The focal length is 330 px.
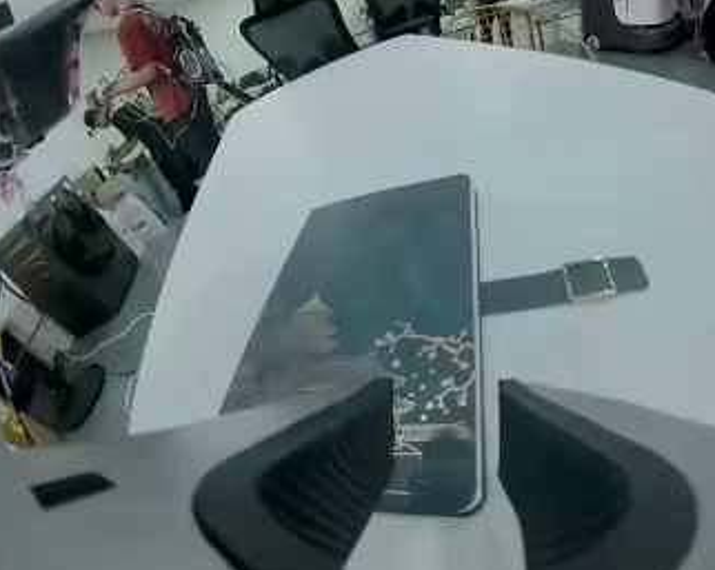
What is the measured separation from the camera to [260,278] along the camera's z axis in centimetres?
29.5

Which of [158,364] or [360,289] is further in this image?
[158,364]

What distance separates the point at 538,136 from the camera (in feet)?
0.833

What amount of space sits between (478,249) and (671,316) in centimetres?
12.0

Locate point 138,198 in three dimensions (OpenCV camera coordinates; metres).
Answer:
(-1.959, -0.674, 2.768)

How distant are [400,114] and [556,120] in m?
0.222

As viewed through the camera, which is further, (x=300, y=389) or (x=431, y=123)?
(x=431, y=123)

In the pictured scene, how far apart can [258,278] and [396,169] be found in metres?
0.166

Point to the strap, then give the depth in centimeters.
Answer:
(560,293), 16.0 centimeters

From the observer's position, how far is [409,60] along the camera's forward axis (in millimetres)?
613

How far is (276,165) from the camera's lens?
0.472 meters

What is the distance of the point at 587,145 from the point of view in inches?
8.58

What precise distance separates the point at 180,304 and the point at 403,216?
23.5 centimetres

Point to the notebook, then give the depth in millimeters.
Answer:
(371, 318), 195 millimeters

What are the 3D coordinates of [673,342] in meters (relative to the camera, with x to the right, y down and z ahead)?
(0.142, 0.035, 0.114)

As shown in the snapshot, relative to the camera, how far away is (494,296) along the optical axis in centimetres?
17.9

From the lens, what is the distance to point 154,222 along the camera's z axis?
112.55 inches

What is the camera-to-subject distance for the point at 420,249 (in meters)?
0.214

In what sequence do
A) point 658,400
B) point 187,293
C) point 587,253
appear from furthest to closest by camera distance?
point 187,293
point 587,253
point 658,400
